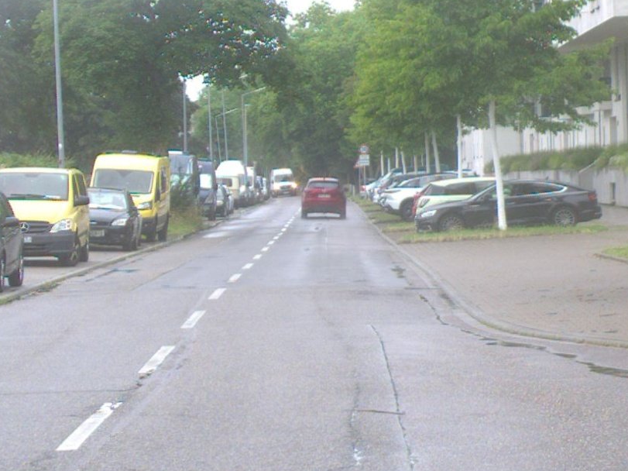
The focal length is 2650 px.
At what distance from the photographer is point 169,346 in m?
24.5

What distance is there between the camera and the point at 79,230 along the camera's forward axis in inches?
1977

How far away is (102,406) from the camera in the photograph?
18.2 metres

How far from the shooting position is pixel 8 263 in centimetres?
3816

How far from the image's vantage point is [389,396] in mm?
18506

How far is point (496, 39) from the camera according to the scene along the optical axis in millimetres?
62426

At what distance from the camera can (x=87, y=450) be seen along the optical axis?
49.0 feet

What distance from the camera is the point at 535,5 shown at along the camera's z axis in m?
63.6

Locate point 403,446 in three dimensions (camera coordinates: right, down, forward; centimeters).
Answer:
(51, 119, 1508)

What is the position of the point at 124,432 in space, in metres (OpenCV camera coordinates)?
(-1.14, 1.17, 15.92)

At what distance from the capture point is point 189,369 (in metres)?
21.3

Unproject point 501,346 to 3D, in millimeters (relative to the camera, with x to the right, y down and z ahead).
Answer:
(1723, 1015, 24343)
